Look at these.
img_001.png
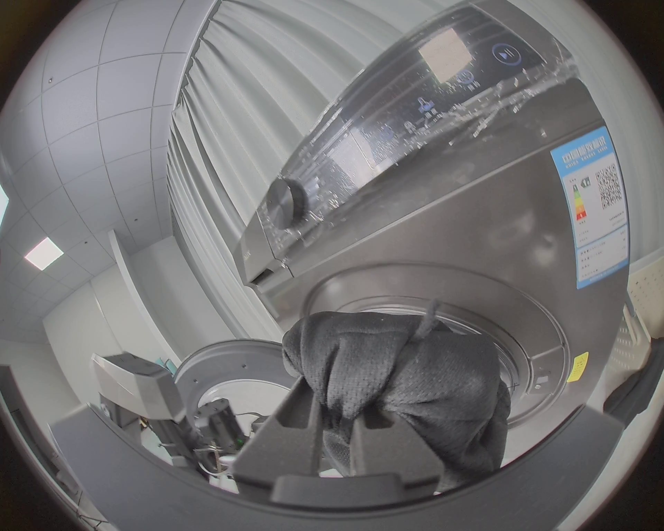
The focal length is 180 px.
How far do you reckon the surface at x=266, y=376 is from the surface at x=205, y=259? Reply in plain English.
The segment joining the surface at x=266, y=376 and the surface at x=205, y=259 has a length of 186.9 cm.

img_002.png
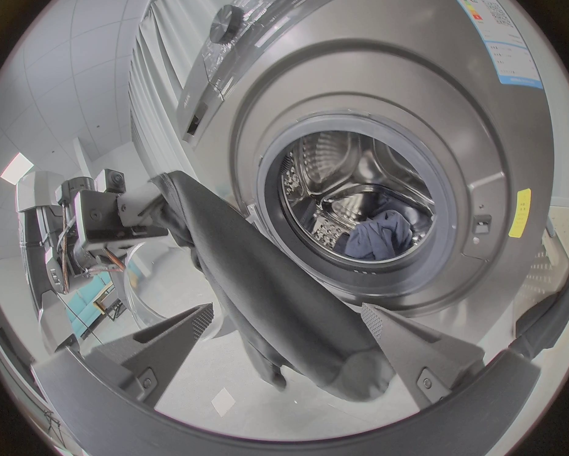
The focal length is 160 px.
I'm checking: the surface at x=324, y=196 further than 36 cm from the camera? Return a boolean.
true

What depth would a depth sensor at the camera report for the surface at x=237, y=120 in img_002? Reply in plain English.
The surface at x=237, y=120 in img_002 is at a depth of 21.5 cm.

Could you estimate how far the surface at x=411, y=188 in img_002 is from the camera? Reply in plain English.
Along the camera's viewing axis, the surface at x=411, y=188 in img_002 is 36.0 cm out.

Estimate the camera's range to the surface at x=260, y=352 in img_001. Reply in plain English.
The surface at x=260, y=352 in img_001 appears at a camera distance of 33.3 cm.

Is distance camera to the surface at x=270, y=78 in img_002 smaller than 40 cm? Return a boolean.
true

